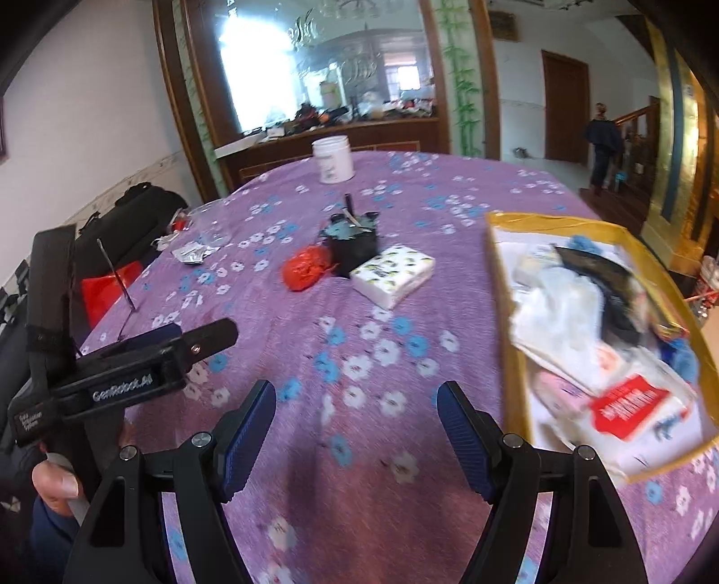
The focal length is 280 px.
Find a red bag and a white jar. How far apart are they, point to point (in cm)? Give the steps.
Red bag: pixel (306, 270), depth ≈ 29.6 cm
White jar: pixel (333, 160), depth ≈ 56.7 cm
Difference in the image plane ≈ 30.1 cm
Depth difference = 56.7 − 29.6 = 27.1 cm
Total distance = √(difference in the image plane² + depth difference²) = √(30.1² + 27.1²) = 40.5 cm
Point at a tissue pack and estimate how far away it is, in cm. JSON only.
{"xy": [393, 274], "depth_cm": 26.6}
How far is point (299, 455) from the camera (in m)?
0.169
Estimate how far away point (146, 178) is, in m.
1.221
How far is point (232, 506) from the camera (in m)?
0.140
